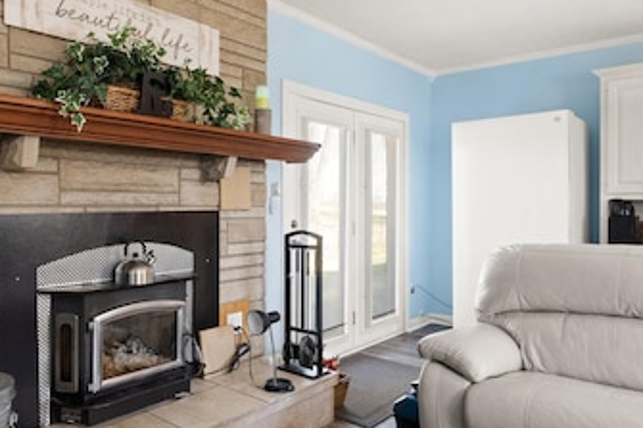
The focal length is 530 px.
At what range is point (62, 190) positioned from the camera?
213cm

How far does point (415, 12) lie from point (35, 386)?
3.41 m

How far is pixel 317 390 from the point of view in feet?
9.27

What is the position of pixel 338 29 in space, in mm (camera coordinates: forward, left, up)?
(4170, -96, 1417)

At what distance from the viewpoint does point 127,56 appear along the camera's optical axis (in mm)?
2154

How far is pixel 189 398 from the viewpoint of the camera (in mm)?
2442

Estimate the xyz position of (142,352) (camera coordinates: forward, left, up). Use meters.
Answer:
(2.43, 0.86, -0.66)

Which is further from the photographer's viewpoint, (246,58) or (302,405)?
(246,58)

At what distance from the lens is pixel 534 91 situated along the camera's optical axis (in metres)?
5.24

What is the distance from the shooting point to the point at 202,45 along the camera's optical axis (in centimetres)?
287

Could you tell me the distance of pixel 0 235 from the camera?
191 cm

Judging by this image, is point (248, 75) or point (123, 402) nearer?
point (123, 402)

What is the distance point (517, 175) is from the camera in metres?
4.64

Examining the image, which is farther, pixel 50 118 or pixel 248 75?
pixel 248 75

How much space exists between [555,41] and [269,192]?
2946 millimetres

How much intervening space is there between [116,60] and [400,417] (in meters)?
2.16

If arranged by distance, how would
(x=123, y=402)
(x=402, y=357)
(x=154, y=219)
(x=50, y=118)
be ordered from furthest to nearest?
1. (x=402, y=357)
2. (x=154, y=219)
3. (x=123, y=402)
4. (x=50, y=118)

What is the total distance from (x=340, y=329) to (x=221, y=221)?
5.76 ft

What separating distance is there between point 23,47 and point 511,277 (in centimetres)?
247

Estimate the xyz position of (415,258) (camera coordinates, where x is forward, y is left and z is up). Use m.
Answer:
(5.43, -0.85, -0.42)

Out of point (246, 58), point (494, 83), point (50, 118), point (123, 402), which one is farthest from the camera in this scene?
point (494, 83)

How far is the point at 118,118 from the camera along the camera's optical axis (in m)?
2.03

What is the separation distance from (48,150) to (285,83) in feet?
6.15
